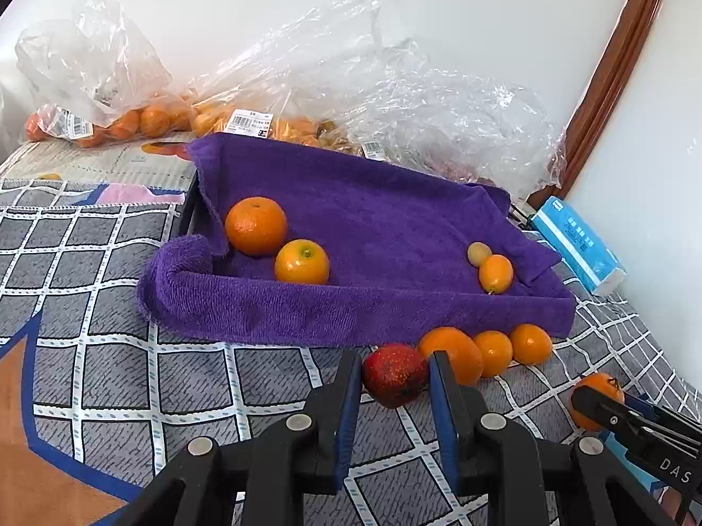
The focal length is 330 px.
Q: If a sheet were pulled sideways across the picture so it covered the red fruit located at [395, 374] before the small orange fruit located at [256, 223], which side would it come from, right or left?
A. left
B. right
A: B
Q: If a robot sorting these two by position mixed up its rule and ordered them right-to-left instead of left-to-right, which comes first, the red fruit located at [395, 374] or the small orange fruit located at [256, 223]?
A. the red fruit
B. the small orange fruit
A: A
